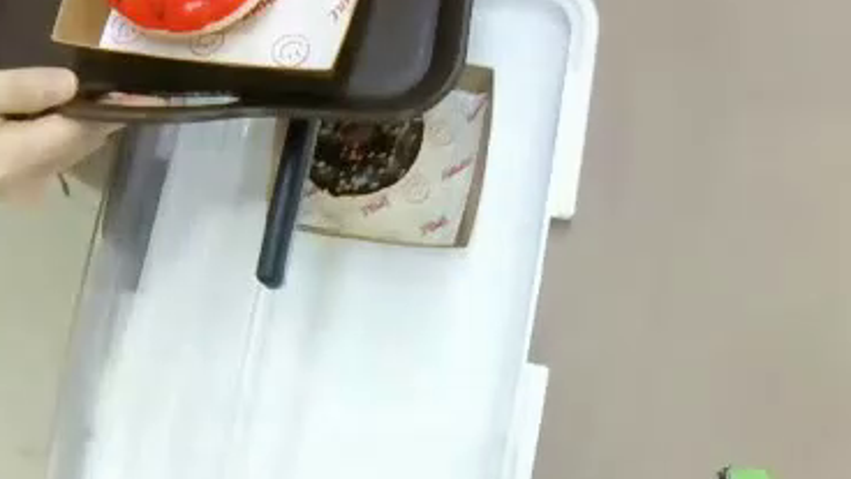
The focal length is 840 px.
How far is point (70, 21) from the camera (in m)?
0.375
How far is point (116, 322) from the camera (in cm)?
56.8
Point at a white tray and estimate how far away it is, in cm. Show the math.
Pixel: (359, 401)
Edges: (103, 240), (533, 307)
Span in the image = sqrt((533 - 103)^2 + (307 - 240)^2) = 435 px
True span ≈ 29.7 cm
Distance = focal length * true span / span in the image = 840 * 29.7 / 435 = 57.4 cm
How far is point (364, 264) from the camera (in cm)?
57.6
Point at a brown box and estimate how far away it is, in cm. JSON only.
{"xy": [82, 15], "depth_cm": 37.9}
